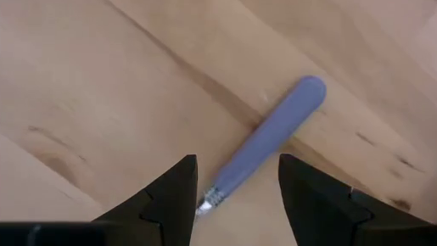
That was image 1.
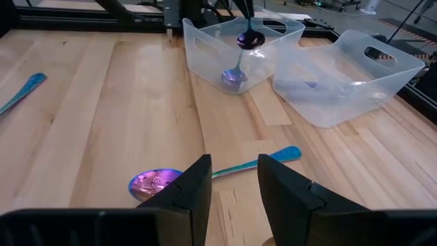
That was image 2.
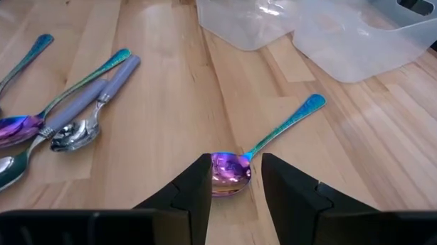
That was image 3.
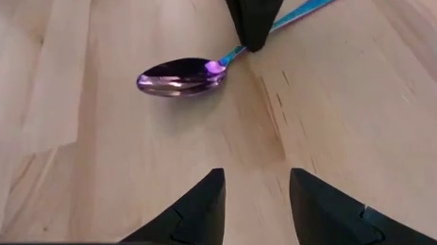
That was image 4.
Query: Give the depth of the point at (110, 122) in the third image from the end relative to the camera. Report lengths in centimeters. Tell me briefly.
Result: Roughly 29.2 cm from the viewpoint.
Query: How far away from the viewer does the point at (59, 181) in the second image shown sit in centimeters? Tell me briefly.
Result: Estimated at 22.7 cm.
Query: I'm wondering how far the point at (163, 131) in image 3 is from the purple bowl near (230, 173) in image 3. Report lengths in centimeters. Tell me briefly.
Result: roughly 9.3 cm
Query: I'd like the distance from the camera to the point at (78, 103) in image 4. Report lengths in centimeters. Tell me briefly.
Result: Roughly 25.7 cm from the viewpoint.
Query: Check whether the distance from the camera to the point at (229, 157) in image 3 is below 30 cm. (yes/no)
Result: yes
